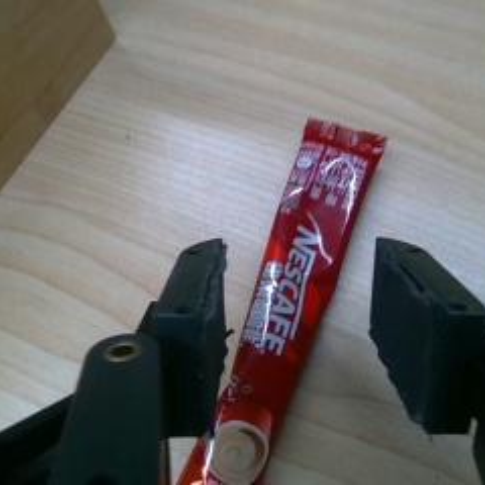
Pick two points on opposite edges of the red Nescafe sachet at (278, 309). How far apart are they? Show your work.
Real size ≈ 2.0 cm
Edge pixels: (252, 300), (318, 323)
Size in the image = √((318 − 252)² + (323 − 300)²) = 70 px
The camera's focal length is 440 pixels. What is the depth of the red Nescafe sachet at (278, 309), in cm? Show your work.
Depth = focal length × real size / size in the image = 440 × 2.0 / 70 = 12.6 cm
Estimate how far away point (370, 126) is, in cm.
15.9
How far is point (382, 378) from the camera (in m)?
0.123
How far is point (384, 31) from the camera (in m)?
0.177
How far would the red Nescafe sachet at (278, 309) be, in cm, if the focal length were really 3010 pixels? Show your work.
Depth = focal length × real size / size in the image = 3010 × 2.0 / 70 = 86.0 cm
